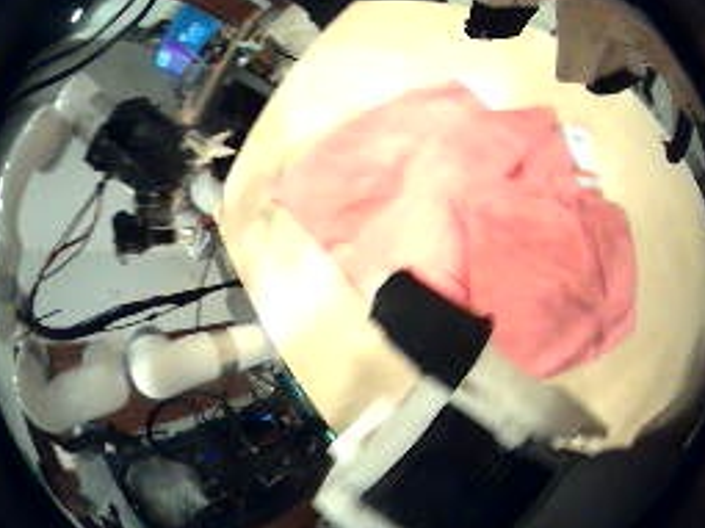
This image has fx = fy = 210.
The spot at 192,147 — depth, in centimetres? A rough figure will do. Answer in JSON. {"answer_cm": 23}
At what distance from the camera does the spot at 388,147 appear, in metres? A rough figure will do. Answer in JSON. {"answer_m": 0.24}
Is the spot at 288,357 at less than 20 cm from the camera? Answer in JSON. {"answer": false}
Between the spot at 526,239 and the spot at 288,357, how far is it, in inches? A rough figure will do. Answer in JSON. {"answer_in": 17}
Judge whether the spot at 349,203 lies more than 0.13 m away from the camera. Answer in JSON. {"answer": true}
